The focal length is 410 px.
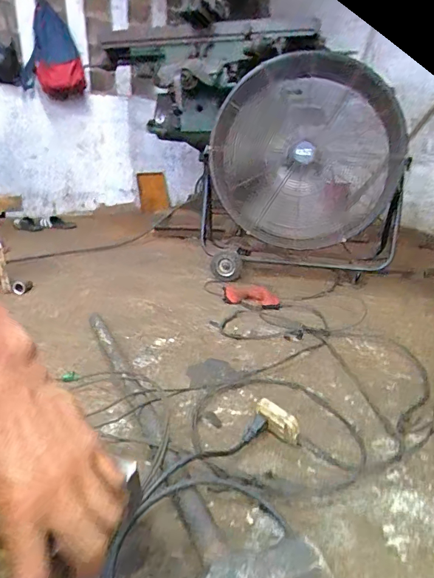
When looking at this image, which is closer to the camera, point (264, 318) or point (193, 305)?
point (264, 318)

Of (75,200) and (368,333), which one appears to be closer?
(368,333)

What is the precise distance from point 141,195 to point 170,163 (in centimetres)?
30.3

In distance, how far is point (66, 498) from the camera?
262 millimetres

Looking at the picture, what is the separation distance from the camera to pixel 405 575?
466 mm

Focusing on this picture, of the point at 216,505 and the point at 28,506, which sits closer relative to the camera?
the point at 28,506

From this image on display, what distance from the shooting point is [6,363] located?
0.282m

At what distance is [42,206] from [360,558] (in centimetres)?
250.9

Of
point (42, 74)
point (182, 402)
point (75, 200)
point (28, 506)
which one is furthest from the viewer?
point (75, 200)

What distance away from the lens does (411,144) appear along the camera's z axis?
243.6 cm

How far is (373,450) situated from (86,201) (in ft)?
7.569

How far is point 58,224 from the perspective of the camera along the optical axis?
2.462m

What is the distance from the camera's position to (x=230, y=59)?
1.837 m

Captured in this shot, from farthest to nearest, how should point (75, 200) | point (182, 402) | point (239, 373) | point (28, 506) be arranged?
point (75, 200)
point (239, 373)
point (182, 402)
point (28, 506)

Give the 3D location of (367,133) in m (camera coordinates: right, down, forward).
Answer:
(0.556, -0.574, 1.499)

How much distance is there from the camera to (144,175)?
271.5cm

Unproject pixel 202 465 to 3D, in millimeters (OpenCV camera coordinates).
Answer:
(-22, 266, 610)

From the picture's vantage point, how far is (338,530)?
0.523 m

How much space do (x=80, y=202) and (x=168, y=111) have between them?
3.082 ft

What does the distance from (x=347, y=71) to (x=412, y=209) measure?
1.343 metres

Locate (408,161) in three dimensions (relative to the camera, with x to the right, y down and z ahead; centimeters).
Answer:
(63.9, -42.4, 135.0)

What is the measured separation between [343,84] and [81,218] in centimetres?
169.3

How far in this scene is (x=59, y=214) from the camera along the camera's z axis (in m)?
2.520
